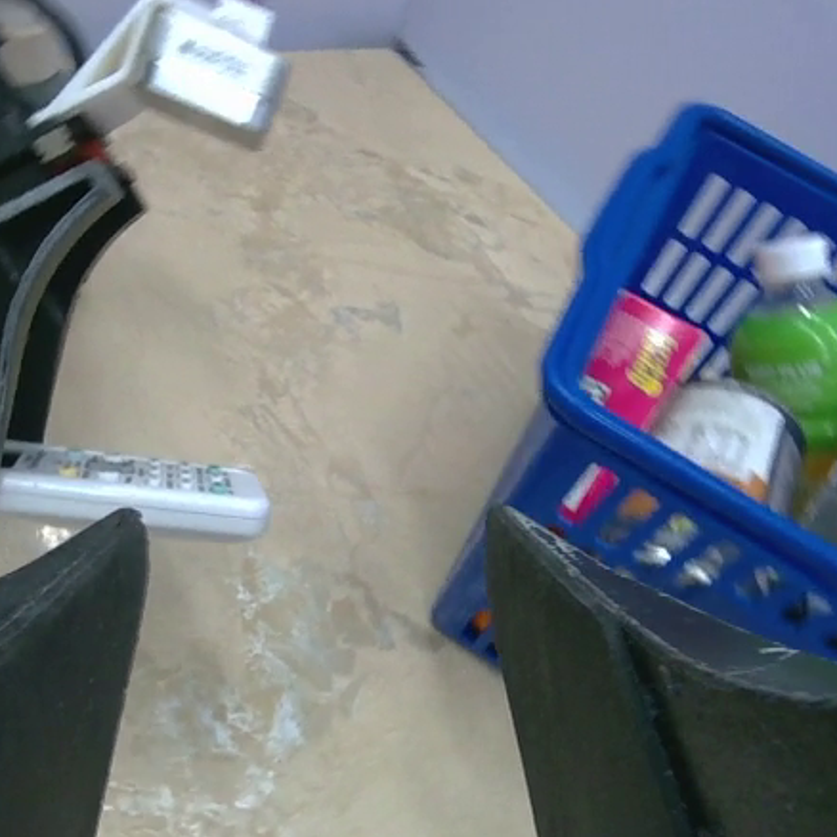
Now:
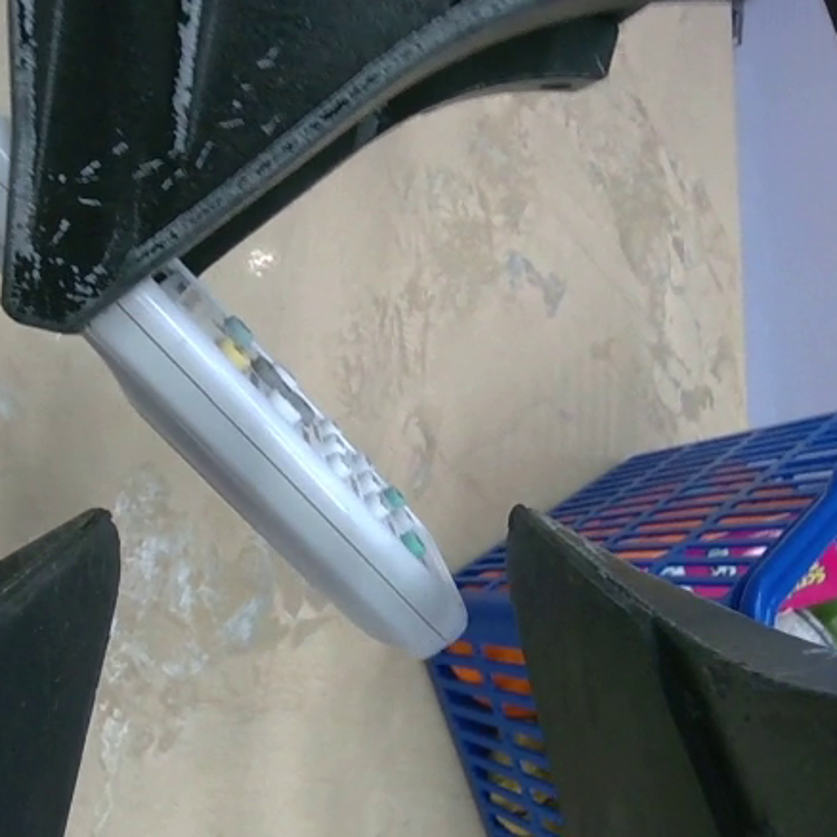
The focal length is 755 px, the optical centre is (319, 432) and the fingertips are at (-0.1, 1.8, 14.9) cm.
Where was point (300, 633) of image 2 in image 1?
[346, 702]
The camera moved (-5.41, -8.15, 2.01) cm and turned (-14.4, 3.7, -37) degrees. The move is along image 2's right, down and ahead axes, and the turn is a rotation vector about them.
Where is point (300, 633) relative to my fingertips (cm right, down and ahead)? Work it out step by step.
Match in image 1: (346, 702)
Lens distortion: small
Without the rotation = (346, 702) rotated by (14.4, -3.7, 37) degrees = (198, 464)
Shift in y = 464 - 633 = -169 px
Pixels from centre = 464 - 432 = 32 px
Depth = (focal length × move down - pixels from centre × move ahead) / shift = (755 × (-8.15) - 32 × 2.01) / (-169) = (-6153.25 - 64.32) / (-169) = -6217.57 / (-169) = 36.8 cm
Right of the camera = (x - centre x) × depth / focal length = (300 - 319) × 36.8 / 755 = -0.9 cm
Down from the camera = (y - centre y) × depth / focal length = (633 - 432) × 36.8 / 755 = 9.8 cm
From the fingertips = (right, down, depth) - fingertips = (-0.9, 9.8, 36.8) - (-0.1, 1.8, 14.9) = (-0.8, 8.0, 21.9) cm
Between the fingers? no
